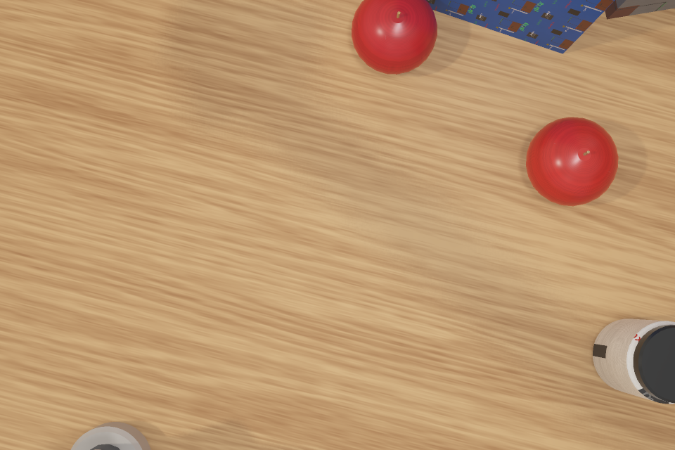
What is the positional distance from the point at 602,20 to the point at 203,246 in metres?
0.444

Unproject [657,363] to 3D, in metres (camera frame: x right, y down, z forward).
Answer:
(0.256, 0.111, 0.643)

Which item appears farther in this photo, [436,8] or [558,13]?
[436,8]

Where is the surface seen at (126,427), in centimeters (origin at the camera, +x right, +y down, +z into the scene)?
(-18.9, 18.1, 71.9)

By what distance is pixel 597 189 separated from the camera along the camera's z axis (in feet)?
2.314

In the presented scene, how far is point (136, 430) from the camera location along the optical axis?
0.728 m

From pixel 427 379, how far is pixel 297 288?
0.148m

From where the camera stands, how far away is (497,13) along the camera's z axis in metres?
0.738

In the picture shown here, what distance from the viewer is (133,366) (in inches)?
29.28

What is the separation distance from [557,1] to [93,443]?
0.549m

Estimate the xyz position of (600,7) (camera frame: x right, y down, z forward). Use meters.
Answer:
(0.215, -0.178, 0.659)

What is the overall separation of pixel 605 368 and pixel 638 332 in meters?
0.065

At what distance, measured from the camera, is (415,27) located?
70.7 centimetres

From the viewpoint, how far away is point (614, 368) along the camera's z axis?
2.269ft

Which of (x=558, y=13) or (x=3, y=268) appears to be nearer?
(x=558, y=13)

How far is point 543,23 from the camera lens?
726mm

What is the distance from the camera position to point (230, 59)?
0.773m

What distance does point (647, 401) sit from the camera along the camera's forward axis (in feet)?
2.457

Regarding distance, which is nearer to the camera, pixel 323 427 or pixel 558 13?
pixel 558 13

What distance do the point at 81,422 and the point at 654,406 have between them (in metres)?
0.531
